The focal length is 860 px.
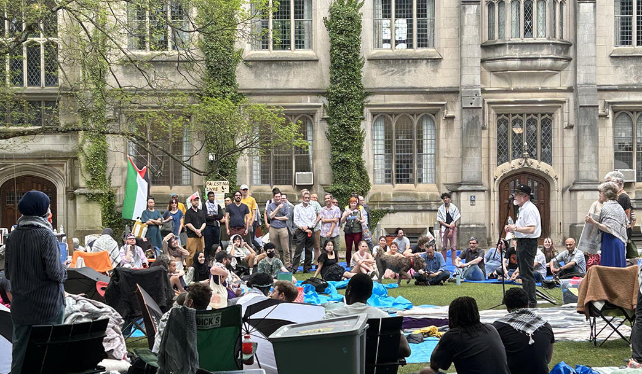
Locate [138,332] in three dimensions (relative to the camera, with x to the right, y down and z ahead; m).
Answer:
(-2.45, 1.95, 11.52)

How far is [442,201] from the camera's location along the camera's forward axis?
2430cm

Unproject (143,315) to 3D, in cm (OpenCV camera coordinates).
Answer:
(-177, 129, 857)

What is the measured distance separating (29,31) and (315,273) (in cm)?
762

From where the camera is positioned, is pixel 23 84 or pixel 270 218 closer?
pixel 270 218

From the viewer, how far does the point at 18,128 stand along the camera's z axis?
72.2ft

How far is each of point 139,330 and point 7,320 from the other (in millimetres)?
2951

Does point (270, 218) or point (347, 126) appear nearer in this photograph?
point (270, 218)

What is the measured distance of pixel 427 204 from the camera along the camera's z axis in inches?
965

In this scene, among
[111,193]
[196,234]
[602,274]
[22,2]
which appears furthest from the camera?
[111,193]

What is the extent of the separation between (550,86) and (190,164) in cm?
1056

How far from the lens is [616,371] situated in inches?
323

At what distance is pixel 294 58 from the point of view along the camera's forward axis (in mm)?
24525

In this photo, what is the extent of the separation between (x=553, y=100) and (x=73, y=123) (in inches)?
535

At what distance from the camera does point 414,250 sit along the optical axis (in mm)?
19385

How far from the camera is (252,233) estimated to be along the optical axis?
2046 centimetres

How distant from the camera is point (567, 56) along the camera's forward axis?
79.8 ft

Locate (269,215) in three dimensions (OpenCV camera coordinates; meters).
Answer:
(-1.22, 0.69, 20.40)

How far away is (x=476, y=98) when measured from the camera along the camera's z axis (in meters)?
24.3

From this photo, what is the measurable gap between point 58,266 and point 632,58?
2125 centimetres

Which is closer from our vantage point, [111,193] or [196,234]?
[196,234]

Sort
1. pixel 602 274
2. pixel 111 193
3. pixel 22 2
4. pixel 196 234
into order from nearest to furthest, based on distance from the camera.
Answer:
1. pixel 602 274
2. pixel 22 2
3. pixel 196 234
4. pixel 111 193

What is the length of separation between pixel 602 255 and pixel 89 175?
1611 cm
